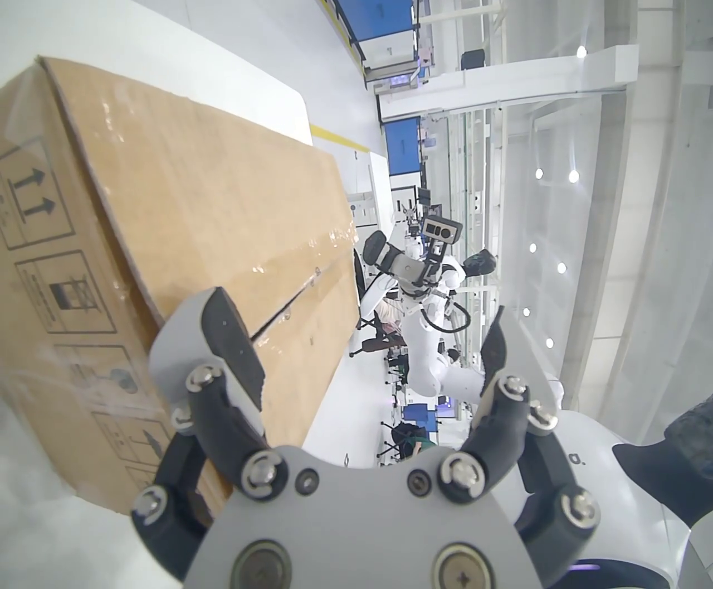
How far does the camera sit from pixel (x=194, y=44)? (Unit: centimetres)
31.4
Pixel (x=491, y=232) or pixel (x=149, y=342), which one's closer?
pixel (x=149, y=342)
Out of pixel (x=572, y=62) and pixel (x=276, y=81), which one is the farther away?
pixel (x=572, y=62)
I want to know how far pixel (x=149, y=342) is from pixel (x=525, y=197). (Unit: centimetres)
919.8
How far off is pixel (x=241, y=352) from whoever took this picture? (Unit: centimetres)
9.2
